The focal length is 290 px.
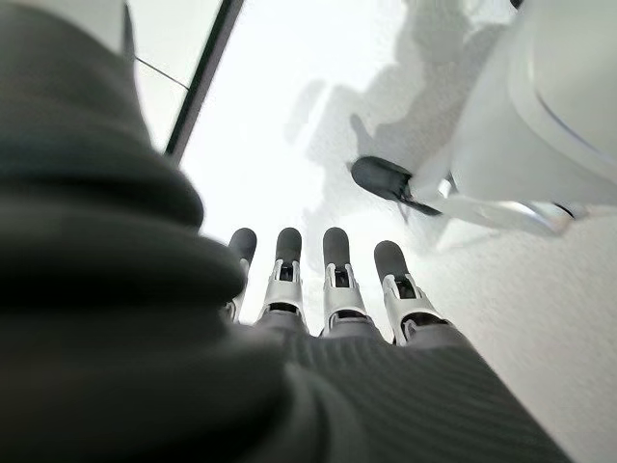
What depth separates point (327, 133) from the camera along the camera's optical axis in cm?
47.6

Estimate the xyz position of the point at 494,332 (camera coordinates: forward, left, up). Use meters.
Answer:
(0.442, -0.325, -0.152)

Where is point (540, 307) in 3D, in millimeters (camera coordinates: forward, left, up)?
(426, -385, -110)

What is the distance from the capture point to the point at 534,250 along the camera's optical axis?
42.3cm

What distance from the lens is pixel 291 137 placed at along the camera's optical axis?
48.5 centimetres

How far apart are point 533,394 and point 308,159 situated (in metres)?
0.508

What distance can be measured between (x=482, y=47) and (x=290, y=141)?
31.2cm

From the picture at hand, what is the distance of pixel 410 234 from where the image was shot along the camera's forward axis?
0.461 metres

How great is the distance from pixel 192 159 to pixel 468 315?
1.728ft

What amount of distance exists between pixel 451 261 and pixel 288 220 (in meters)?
0.267

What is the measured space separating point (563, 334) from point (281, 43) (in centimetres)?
62.8

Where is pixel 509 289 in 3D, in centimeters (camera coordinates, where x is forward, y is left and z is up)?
(43.4, -34.2, -8.5)

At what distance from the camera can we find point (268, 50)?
47.5 centimetres

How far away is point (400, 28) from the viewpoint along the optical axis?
437mm

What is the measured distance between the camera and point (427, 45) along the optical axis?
43.4cm

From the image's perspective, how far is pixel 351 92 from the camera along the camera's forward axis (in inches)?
18.24

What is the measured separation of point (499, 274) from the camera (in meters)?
0.435

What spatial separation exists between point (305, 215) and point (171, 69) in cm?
31.0
